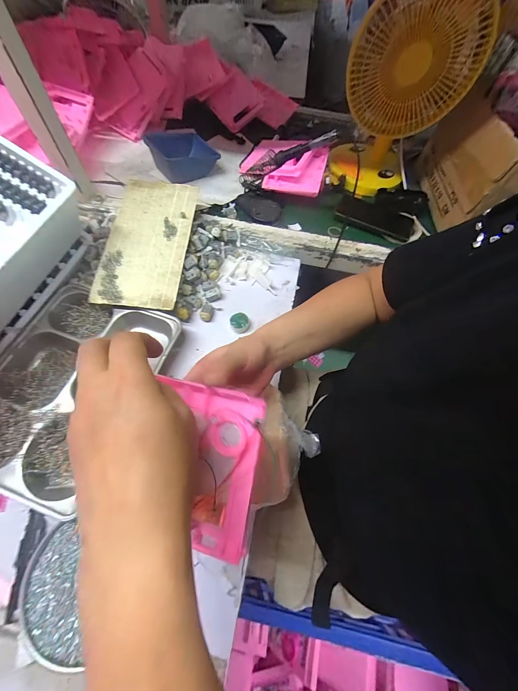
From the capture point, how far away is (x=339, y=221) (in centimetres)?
58.0

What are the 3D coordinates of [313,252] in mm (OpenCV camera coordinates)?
(111, -193, 540)

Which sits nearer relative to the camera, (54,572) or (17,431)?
(54,572)

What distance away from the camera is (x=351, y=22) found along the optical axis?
131.8 centimetres

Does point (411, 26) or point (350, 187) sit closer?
point (411, 26)

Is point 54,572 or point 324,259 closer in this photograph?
point 54,572

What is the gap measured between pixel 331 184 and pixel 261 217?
204 mm

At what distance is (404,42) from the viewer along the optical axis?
0.43m

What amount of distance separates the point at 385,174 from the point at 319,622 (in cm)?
87.6

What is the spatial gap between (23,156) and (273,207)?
431 millimetres

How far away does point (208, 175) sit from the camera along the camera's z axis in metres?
0.62

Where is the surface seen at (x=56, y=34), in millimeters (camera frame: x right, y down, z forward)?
(-452, -694, 539)

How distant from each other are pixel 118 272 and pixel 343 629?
2.453 ft

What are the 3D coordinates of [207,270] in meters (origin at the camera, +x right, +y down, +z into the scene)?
(-0.098, -0.141, 0.483)

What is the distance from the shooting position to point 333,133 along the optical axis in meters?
0.42

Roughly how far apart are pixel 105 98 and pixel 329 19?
4.121 ft

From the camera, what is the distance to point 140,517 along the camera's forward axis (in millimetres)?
124

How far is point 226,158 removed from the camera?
2.115 ft

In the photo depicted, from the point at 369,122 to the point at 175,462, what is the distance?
0.71 metres

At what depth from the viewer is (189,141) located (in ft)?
1.89

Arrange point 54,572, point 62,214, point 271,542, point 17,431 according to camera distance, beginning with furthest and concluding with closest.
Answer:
point 62,214 → point 271,542 → point 17,431 → point 54,572

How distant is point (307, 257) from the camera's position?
55.0 cm

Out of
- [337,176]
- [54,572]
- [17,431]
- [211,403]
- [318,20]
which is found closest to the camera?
[211,403]
